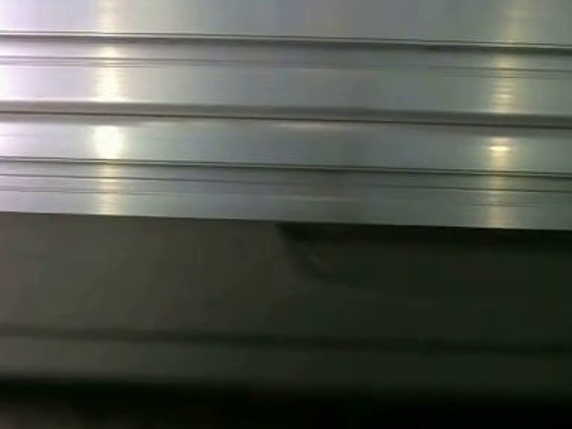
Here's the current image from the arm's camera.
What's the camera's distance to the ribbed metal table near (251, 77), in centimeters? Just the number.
21.2
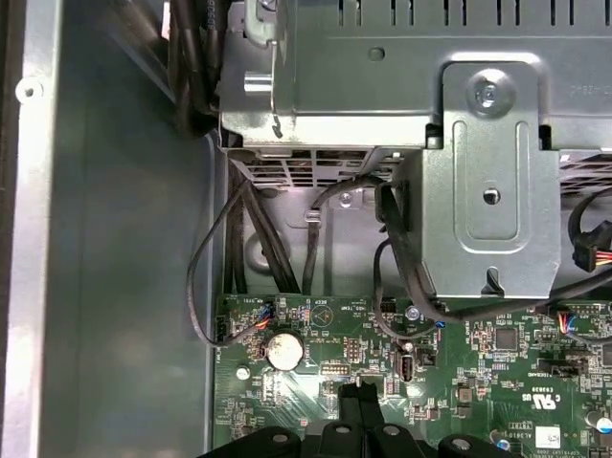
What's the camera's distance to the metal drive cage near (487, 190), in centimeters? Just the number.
13.4
